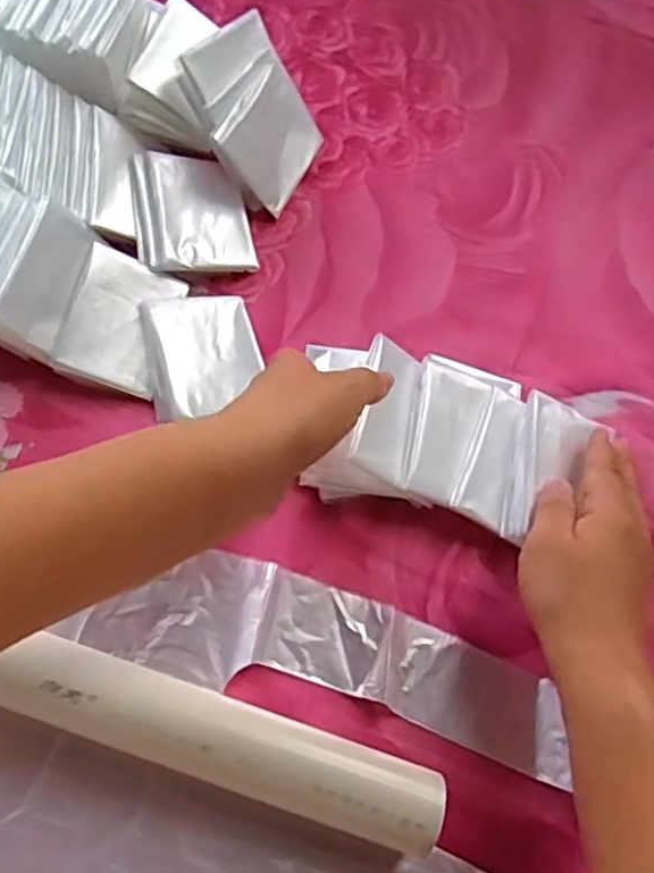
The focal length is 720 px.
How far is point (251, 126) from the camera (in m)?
0.481
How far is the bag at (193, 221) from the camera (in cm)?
47.7
